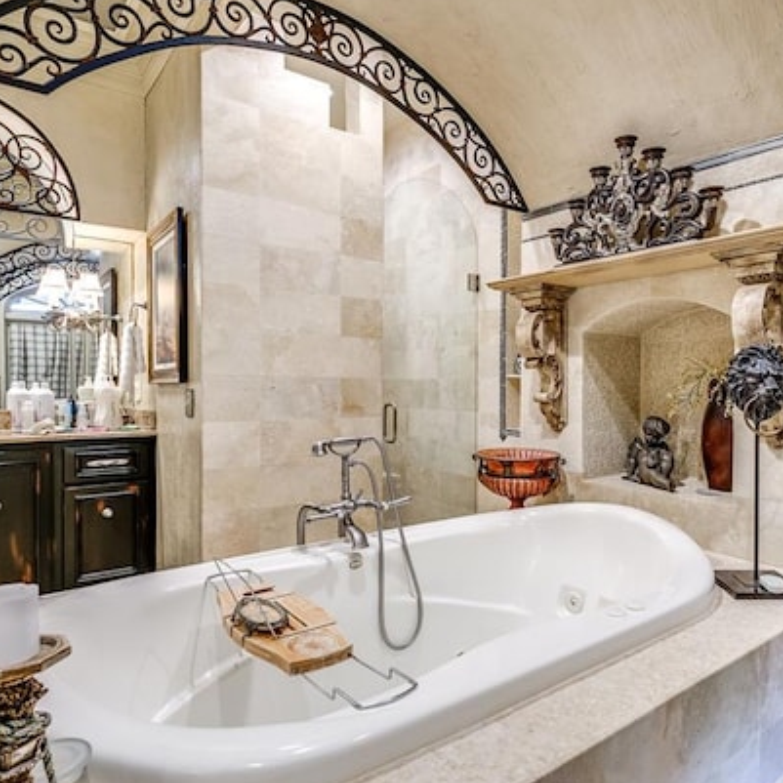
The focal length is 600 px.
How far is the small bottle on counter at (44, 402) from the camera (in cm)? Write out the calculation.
Opposite edges: (40, 382), (47, 420)
True size ~ 23.7 cm
Size in pixels = sqrt((47 - 40)**2 + (420 - 382)**2) = 39 px
Distance from the camera = focal length * true size / size in pixels = 600 * 23.7 / 39 = 364.6 cm
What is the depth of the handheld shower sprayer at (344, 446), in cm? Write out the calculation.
Opposite edges: (310, 447), (365, 445)
True size ~ 18.7 cm
Size in pixels = sqrt((365 - 310)**2 + (447 - 445)**2) = 55 px
Distance from the camera = focal length * true size / size in pixels = 600 * 18.7 / 55 = 204.0 cm
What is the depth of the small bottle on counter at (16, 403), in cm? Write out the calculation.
Opposite edges: (19, 380), (12, 430)
True size ~ 30.0 cm
Size in pixels = sqrt((19 - 12)**2 + (430 - 380)**2) = 50 px
Distance from the camera = focal length * true size / size in pixels = 600 * 30.0 / 50 = 360.0 cm
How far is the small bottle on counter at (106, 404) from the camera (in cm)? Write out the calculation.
Opposite edges: (107, 380), (106, 429)
True size ~ 31.8 cm
Size in pixels = sqrt((107 - 106)**2 + (429 - 380)**2) = 49 px
Distance from the camera = focal length * true size / size in pixels = 600 * 31.8 / 49 = 389.4 cm
